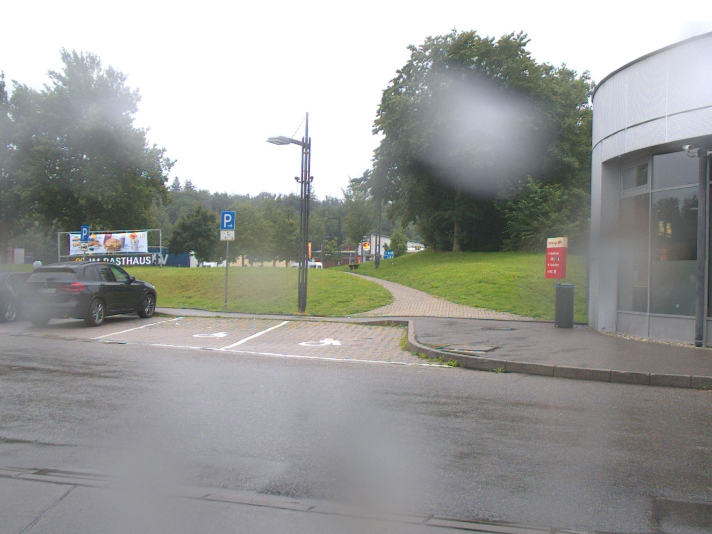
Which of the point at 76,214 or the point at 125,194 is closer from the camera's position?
the point at 125,194

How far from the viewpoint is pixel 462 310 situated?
21.7 meters

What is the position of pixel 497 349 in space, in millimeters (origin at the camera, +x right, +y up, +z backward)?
(2396, -1331, -12730)

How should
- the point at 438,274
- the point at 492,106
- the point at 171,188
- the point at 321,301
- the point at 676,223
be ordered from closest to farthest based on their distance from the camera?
1. the point at 676,223
2. the point at 321,301
3. the point at 438,274
4. the point at 492,106
5. the point at 171,188

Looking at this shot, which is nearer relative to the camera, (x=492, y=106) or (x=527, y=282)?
(x=527, y=282)

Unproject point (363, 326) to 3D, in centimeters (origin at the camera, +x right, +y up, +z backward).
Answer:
(19, -142, -1906)

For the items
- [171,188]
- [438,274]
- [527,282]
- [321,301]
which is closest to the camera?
[321,301]

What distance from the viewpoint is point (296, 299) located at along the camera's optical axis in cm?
2596

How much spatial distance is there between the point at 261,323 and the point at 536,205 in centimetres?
2450

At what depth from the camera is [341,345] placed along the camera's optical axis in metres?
15.2

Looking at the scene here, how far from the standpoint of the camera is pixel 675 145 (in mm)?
14728

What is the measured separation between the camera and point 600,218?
16976 mm

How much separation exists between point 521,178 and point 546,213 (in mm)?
3983

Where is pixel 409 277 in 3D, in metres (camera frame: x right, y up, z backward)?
(2.63, -0.48, -36.74)

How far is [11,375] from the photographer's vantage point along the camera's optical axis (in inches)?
422

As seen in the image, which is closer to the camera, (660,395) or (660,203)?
(660,395)

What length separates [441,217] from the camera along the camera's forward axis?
4913cm

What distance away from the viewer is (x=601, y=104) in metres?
17.2

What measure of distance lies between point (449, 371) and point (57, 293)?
12.4 metres

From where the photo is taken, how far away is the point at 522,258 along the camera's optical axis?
123ft

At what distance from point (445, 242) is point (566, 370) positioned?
40034mm

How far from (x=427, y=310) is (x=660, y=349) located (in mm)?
9855

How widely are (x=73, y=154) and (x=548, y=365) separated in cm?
4866
